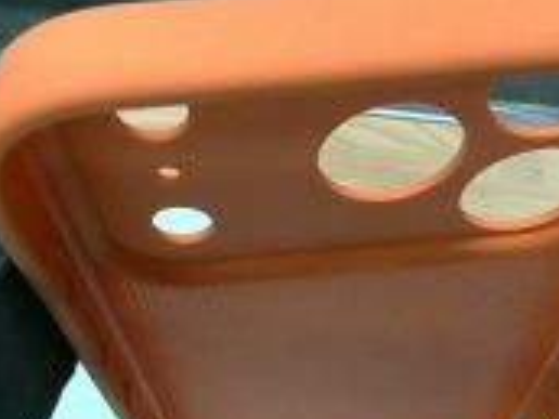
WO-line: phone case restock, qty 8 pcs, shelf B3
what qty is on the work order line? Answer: 8 pcs
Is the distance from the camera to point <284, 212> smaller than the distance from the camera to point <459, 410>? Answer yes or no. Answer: yes
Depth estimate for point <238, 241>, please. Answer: about 82 mm
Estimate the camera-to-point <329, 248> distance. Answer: about 85 mm
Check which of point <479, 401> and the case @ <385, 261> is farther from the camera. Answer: point <479, 401>
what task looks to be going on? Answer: An empty orange phone case is being held or viewed up close, but the exact task isn't clear.
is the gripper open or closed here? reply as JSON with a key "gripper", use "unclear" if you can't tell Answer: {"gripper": "unclear"}
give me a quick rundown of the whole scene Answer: An orange phone case fills most of the frame, seen close up from its open inner side. Its camera panel has several round and oval cutouts, and a light wood-grain surface shows through some of them. There are dark areas around the edges and a pale patch at bottom left.
